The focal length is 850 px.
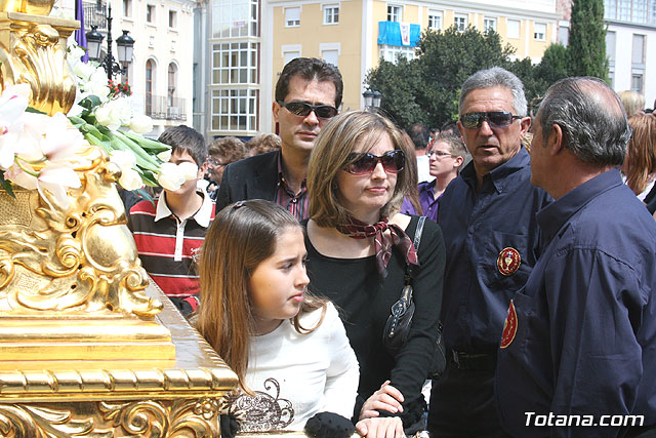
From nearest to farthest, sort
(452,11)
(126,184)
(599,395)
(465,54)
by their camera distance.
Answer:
(126,184), (599,395), (465,54), (452,11)

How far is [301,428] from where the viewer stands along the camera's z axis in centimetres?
218

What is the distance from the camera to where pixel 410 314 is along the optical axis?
2.77 meters

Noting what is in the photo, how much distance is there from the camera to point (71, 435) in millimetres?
1327

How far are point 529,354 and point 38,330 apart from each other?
58.6 inches

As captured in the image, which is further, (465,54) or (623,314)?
(465,54)

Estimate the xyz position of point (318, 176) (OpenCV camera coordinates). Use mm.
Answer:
(-34, -147, 2967)

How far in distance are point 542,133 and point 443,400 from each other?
1.28 metres

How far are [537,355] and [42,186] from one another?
1.52 metres

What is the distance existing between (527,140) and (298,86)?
1747 mm

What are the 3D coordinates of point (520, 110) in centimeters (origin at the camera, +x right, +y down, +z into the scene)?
(80, -46, 354)

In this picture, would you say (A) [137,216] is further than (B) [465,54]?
No

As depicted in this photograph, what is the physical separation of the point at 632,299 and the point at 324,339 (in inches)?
33.7

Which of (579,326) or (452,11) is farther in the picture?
(452,11)

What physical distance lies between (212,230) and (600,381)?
1.16 metres

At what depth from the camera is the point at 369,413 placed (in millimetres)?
2414

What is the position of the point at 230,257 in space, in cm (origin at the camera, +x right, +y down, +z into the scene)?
(-28, 11, 242)

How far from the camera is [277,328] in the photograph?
242 cm

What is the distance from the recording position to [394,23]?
4638cm

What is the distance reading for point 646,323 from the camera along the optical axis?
2.29 m

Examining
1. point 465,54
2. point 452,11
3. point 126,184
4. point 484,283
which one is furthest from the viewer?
point 452,11

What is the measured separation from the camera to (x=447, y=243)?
3459 millimetres

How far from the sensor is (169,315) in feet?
5.76
